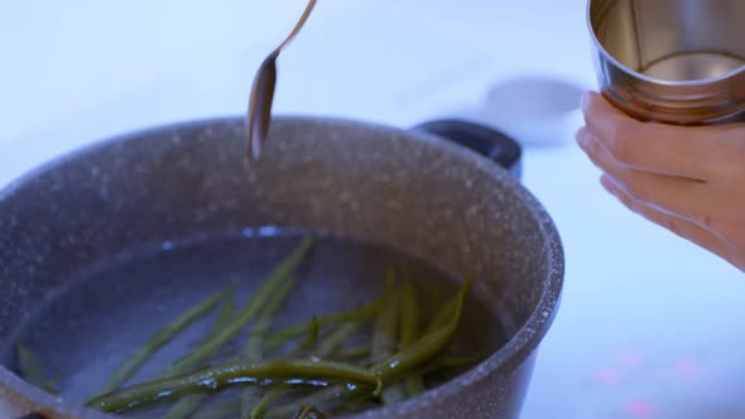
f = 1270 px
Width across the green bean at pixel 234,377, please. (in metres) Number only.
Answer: 0.008
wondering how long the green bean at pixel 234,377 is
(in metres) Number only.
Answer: 0.119
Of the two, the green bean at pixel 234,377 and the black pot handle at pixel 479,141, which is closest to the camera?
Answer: green bean
